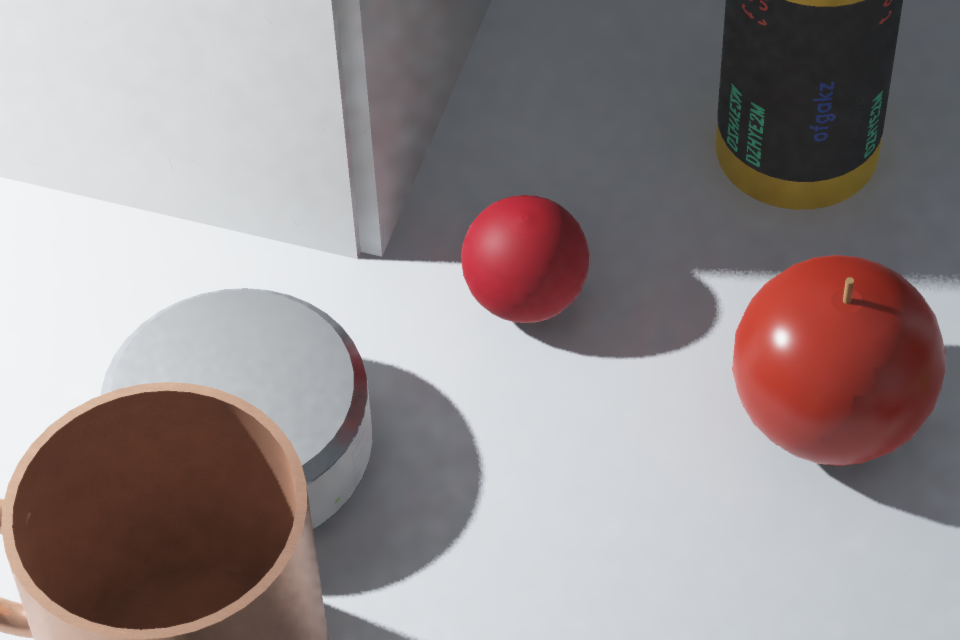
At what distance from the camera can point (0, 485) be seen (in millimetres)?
824

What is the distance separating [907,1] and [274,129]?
0.258 metres

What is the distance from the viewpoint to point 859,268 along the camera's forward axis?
2.605 feet

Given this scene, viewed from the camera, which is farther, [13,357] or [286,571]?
[13,357]

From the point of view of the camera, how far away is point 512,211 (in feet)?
2.734

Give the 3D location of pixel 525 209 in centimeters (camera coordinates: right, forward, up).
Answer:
(1.5, 83.3, 3.6)

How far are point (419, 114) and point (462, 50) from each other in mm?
51

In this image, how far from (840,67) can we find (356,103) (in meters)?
0.158

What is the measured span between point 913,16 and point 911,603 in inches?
9.96

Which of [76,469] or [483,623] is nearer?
[76,469]

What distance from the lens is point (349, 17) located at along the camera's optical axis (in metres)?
0.785

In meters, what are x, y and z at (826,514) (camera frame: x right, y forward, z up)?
(0.110, 0.809, -0.062)

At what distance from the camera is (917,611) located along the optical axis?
30.97 inches

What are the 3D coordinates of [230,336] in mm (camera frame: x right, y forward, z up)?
(-80, 814, -5)

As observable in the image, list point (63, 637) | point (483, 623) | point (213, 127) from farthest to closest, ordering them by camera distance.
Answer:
point (213, 127) → point (483, 623) → point (63, 637)

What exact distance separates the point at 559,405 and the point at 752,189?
11.2 centimetres

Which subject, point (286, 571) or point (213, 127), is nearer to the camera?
point (286, 571)

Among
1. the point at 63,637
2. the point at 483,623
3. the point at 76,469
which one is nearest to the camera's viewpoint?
the point at 63,637

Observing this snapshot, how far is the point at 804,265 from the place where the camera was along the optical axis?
80.0 centimetres

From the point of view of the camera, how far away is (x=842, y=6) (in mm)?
806

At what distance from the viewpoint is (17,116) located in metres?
0.872

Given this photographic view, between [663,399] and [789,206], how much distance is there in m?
0.094

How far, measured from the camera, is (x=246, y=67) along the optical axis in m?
0.814
